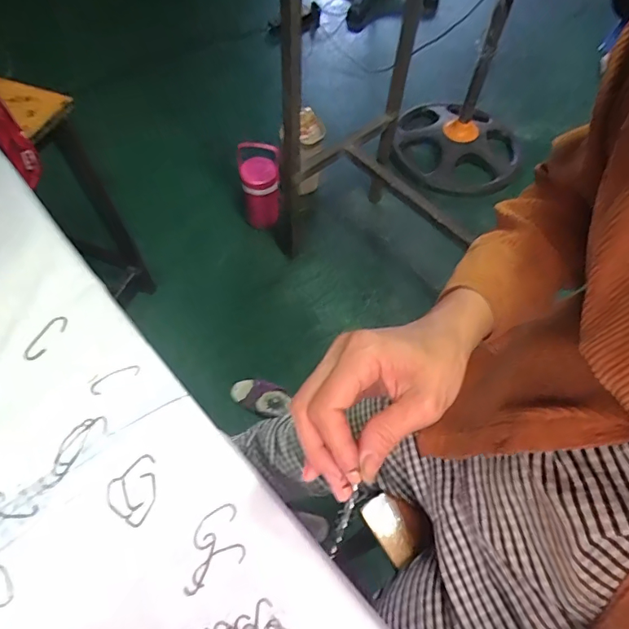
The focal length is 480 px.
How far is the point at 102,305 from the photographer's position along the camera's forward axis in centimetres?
45.9

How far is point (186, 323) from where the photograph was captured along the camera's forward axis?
1366 millimetres

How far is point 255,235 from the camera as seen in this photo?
5.018 feet

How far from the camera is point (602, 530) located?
1.009ft

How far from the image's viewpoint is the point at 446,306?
1.024 ft

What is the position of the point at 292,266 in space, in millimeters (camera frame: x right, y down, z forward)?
(-69, -147, 1472)

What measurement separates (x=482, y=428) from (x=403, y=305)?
1.075 meters

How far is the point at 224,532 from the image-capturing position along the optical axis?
0.365m

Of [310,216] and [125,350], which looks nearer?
[125,350]

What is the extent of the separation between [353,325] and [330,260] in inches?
8.59

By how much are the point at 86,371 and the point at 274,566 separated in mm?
231

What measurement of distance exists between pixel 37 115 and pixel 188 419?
74.6 cm

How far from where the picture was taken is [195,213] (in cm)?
154.7

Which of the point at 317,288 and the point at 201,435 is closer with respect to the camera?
the point at 201,435

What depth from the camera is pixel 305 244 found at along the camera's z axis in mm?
1501

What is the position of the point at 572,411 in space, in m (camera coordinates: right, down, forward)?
(0.183, 0.069, 0.338)

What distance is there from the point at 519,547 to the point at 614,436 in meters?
0.119

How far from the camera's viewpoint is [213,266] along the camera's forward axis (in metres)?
1.476

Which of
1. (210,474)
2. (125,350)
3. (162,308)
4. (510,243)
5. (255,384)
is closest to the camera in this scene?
(510,243)

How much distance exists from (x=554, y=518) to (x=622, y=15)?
94.91 inches

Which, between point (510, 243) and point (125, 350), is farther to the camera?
point (125, 350)

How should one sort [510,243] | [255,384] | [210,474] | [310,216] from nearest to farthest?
1. [510,243]
2. [210,474]
3. [255,384]
4. [310,216]

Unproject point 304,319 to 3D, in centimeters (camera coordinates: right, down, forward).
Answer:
(-3.0, 1.6, 140.7)
